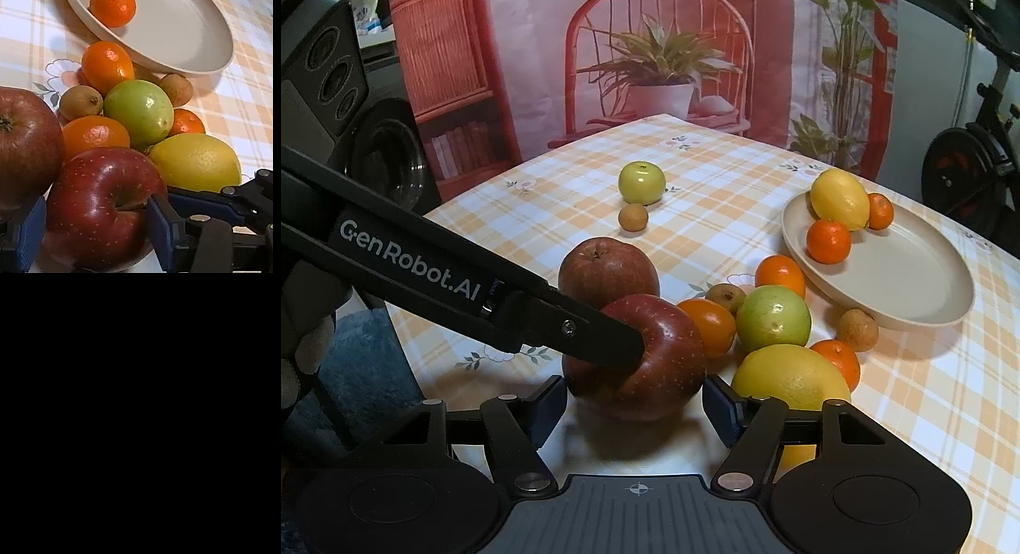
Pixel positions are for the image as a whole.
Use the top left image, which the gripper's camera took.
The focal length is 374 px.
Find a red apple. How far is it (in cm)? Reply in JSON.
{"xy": [104, 208], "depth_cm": 15.0}
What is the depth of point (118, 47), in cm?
27.0
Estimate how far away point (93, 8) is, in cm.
31.1
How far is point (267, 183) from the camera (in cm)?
19.2
